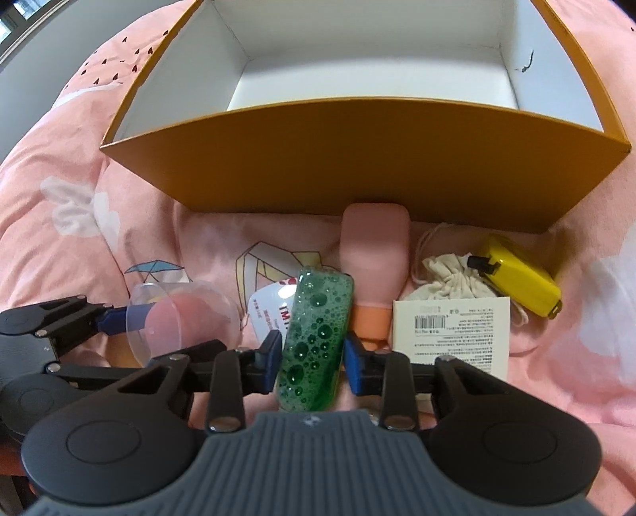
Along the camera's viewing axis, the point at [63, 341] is 13 cm out.
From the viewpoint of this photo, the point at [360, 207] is 18 cm away.
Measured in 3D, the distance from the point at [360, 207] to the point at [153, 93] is 19 cm.
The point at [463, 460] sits 4 cm from the camera.
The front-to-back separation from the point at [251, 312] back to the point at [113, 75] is 17 cm.
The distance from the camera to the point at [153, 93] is 18 cm.
